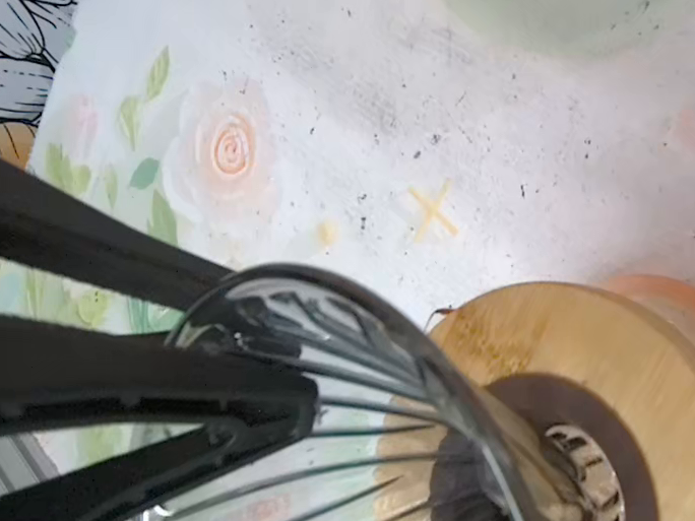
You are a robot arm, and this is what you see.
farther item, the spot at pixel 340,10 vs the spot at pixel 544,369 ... The spot at pixel 340,10.
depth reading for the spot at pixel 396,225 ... 13 inches.
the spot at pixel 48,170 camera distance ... 21 inches.
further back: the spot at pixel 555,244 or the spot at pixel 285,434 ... The spot at pixel 555,244.
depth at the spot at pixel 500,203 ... 11 inches.
